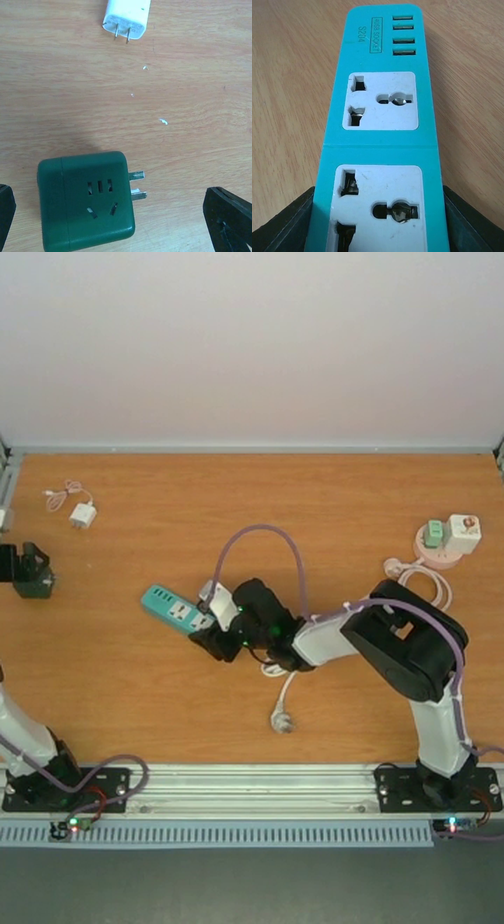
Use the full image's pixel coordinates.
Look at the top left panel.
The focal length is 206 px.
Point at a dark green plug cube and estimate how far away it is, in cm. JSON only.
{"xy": [86, 201], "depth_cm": 12.5}
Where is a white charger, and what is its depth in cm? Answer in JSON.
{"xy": [125, 18], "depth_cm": 19.3}
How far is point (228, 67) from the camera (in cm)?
24.6
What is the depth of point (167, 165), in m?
0.203
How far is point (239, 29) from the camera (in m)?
0.261
